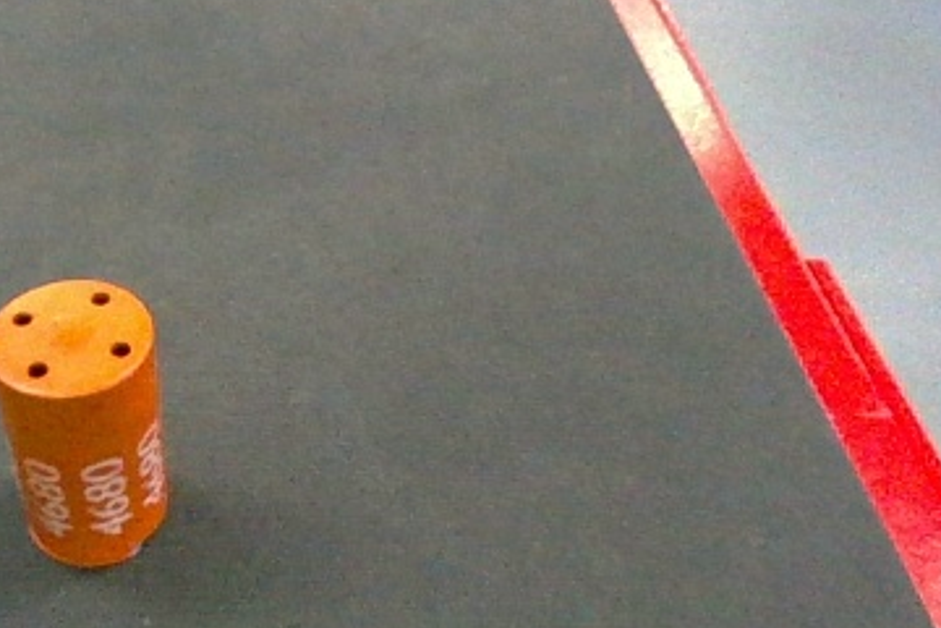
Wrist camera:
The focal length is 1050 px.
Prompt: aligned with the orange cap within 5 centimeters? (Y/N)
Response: N

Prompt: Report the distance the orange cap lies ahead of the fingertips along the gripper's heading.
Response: 16.5 centimeters

